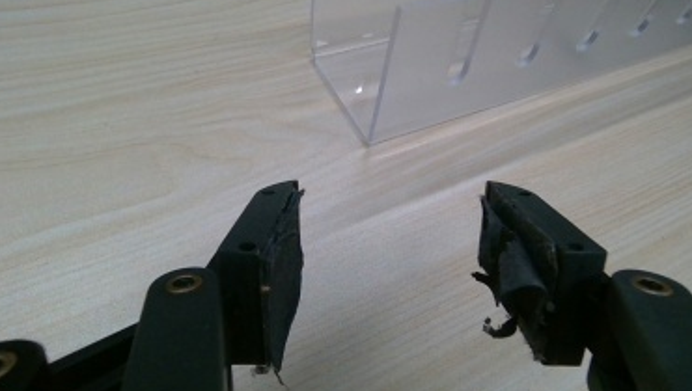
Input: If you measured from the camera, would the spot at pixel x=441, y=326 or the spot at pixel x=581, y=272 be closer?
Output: The spot at pixel x=581, y=272.
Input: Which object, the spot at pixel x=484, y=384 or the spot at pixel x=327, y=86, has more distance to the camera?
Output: The farther one is the spot at pixel x=327, y=86.
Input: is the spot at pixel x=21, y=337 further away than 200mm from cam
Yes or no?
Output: No
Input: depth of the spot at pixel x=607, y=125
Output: The camera is 209mm from the spot at pixel x=607, y=125.
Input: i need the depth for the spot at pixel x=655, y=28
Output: Close to 210mm.
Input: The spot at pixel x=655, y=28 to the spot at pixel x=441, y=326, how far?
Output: About 201mm.
